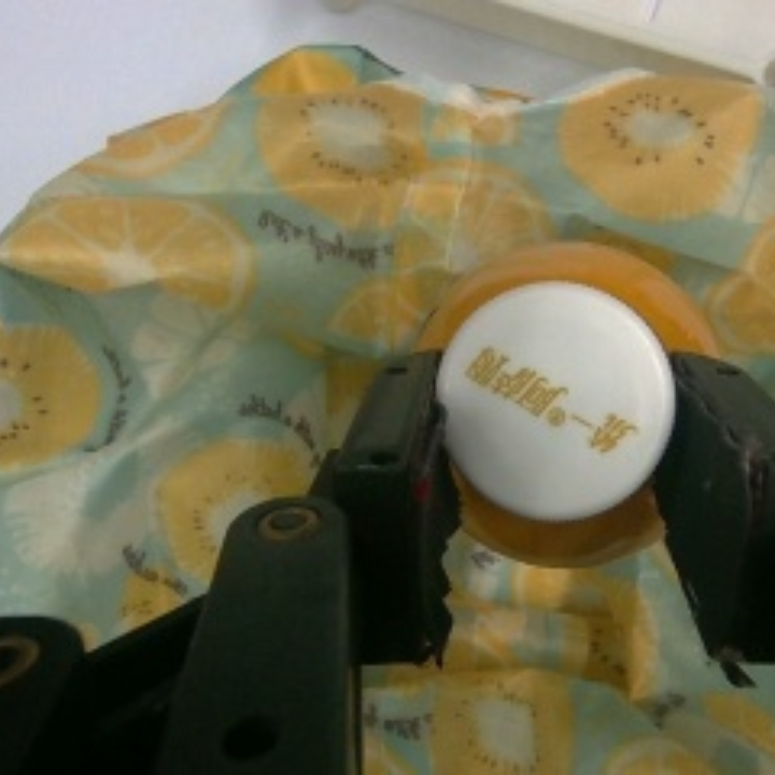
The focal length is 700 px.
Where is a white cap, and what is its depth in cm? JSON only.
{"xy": [553, 372], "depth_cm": 9.4}
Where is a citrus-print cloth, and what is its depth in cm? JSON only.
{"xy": [211, 276], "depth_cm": 16.8}
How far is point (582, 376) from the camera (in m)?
0.093
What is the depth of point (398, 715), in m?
0.192
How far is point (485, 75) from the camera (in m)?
0.258
